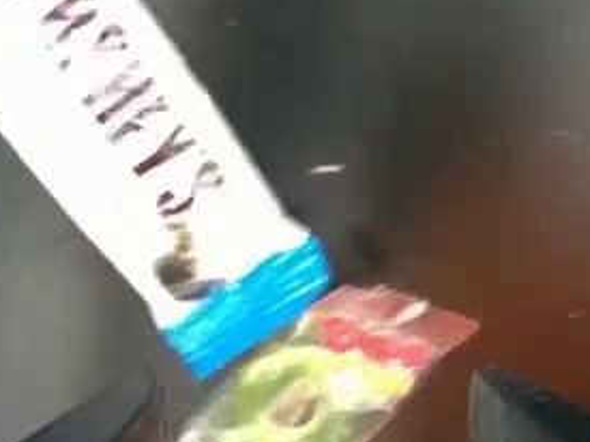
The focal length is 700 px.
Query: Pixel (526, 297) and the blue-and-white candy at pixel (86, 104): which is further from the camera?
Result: Pixel (526, 297)
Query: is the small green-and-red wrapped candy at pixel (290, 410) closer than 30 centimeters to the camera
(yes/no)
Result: Yes
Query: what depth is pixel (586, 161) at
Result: Roughly 12.9 centimeters
